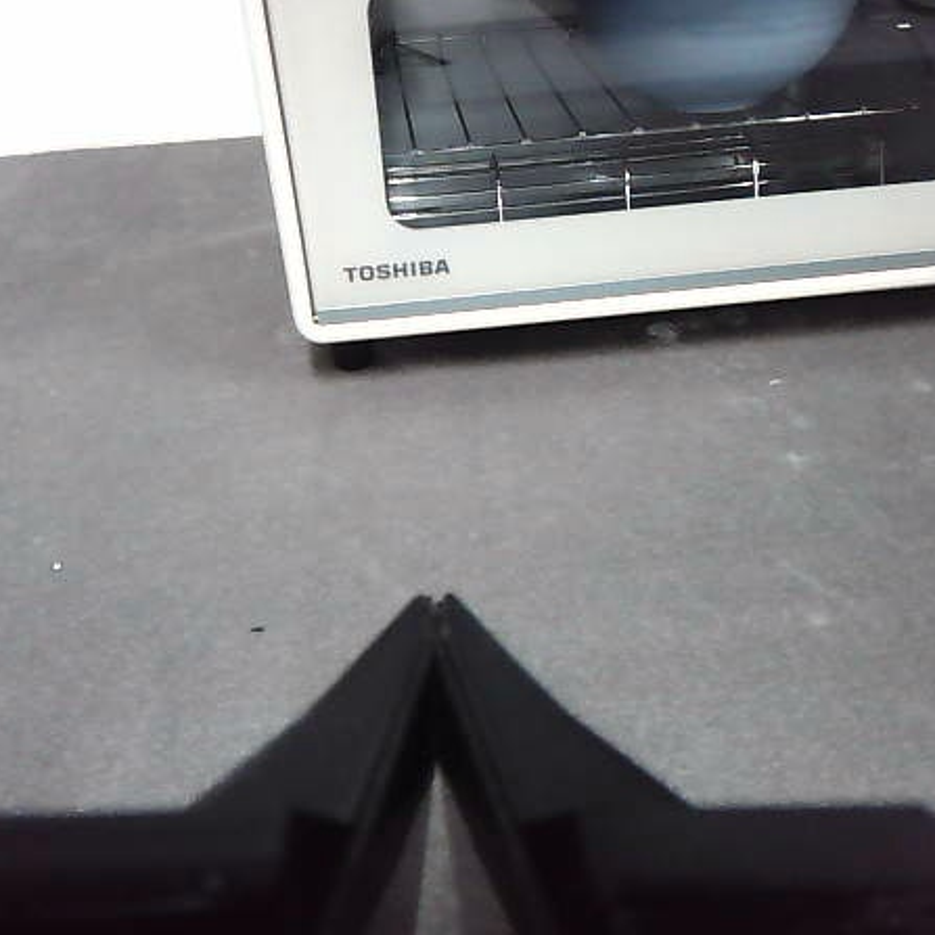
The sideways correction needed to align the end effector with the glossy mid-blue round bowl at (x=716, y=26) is 0.097 m to the right.
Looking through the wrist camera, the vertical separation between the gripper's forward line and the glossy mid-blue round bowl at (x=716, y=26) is 0.088 m up.
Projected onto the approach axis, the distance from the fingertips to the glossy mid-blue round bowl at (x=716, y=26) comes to 0.257 m.
